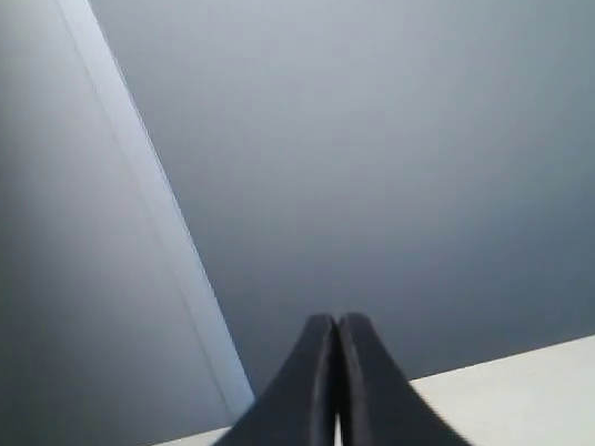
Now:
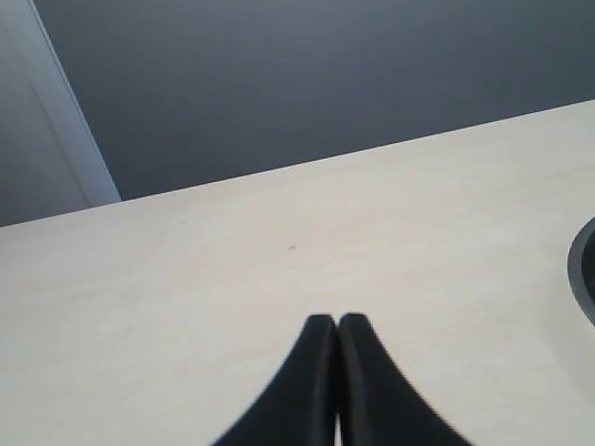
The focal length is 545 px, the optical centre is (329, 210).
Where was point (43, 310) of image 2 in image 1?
out of view
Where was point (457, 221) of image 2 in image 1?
out of view
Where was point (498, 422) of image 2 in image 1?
out of view
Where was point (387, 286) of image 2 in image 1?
out of view
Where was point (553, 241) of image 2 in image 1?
out of view
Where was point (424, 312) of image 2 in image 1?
out of view
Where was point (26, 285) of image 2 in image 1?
out of view
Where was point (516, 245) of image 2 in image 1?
out of view
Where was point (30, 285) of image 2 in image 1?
out of view
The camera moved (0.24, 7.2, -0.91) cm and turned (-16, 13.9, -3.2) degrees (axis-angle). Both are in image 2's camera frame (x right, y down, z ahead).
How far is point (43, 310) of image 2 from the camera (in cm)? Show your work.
Match in image 1: out of view, so can't triangulate
Estimated depth ≈ 51.2 cm
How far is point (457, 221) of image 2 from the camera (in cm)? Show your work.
Match in image 1: out of view, so can't triangulate
Estimated depth ≈ 50.5 cm
